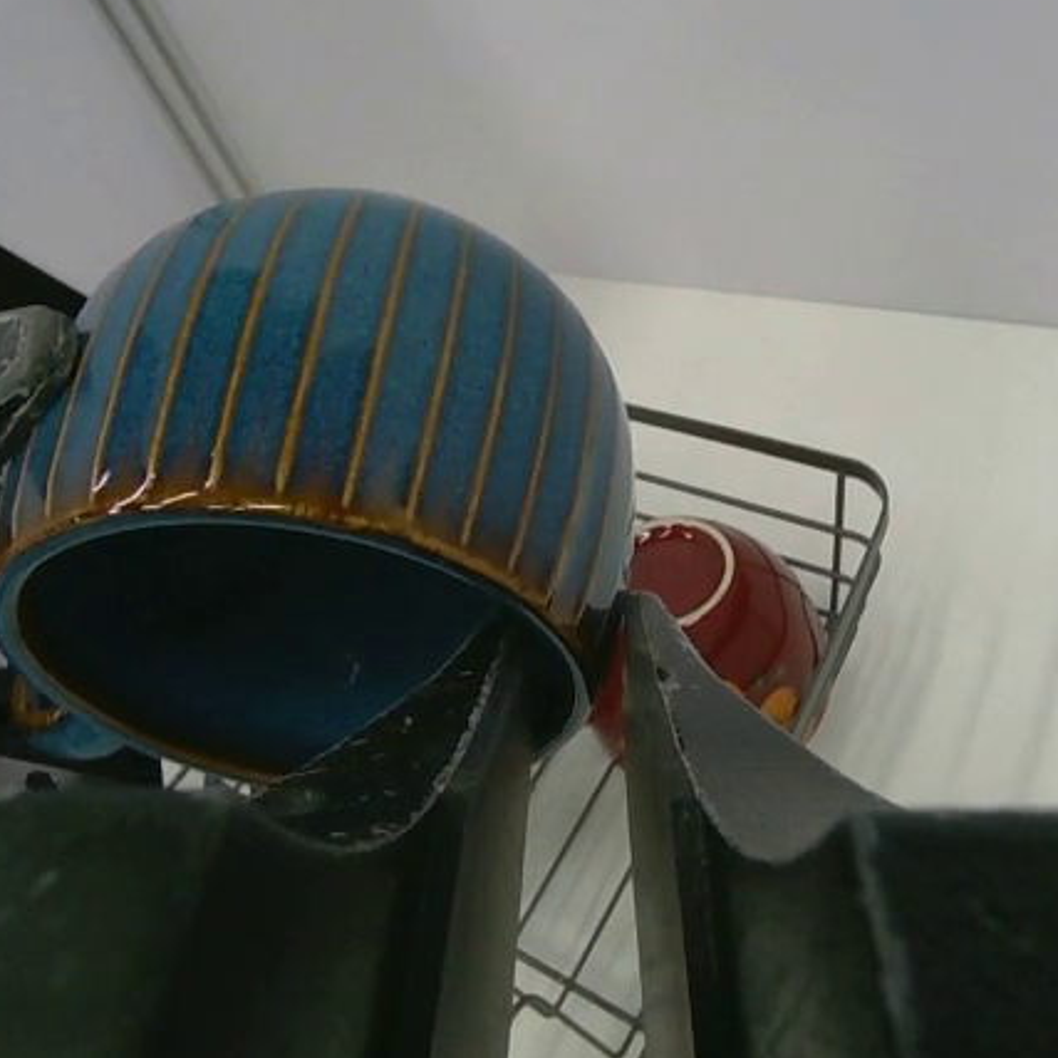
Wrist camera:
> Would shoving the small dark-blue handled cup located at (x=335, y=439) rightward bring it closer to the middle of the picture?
yes
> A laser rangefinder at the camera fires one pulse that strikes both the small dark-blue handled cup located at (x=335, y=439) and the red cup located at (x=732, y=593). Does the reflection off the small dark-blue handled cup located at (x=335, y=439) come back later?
no
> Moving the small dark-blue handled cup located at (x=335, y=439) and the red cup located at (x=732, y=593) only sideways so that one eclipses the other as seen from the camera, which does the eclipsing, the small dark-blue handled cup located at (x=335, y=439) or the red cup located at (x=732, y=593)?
the small dark-blue handled cup
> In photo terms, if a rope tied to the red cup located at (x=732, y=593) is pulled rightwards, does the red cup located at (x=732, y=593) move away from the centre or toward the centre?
away from the centre
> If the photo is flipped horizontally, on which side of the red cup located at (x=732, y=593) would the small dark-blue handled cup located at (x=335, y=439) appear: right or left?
right
